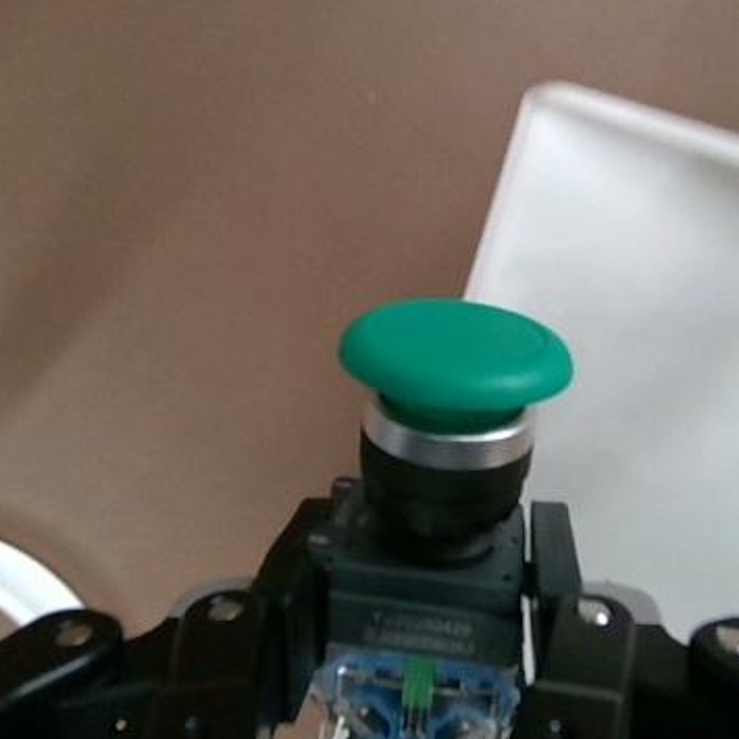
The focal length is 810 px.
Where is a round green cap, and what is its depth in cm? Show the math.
Position in the image: (454, 367)
Endpoints: (346, 366), (571, 366)
Apparent size = 571 - 346 = 225 px
Real size: about 3.9 cm
Depth = focal length * real size / apparent size = 810 * 3.9 / 225 = 14.0 cm
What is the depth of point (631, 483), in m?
0.25
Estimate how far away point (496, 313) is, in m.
0.15
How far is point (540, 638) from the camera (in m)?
0.12
